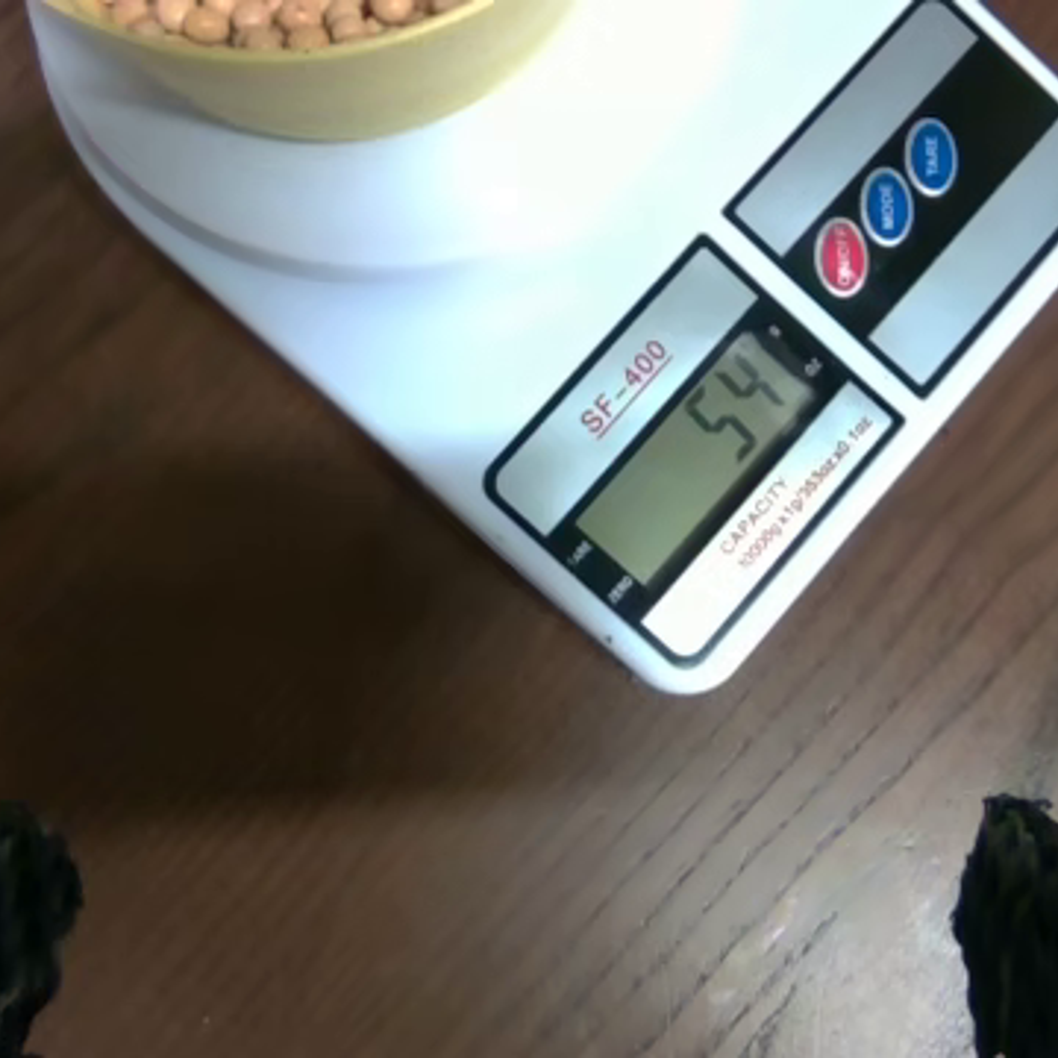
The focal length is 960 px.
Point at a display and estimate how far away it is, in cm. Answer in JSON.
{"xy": [742, 407], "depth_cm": 18.7}
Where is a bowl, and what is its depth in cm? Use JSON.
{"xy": [377, 86], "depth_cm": 14.8}
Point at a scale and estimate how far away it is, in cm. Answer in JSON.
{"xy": [650, 292], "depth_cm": 18.7}
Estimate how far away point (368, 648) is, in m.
0.198
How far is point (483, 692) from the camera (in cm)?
19.6
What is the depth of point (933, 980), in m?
0.187
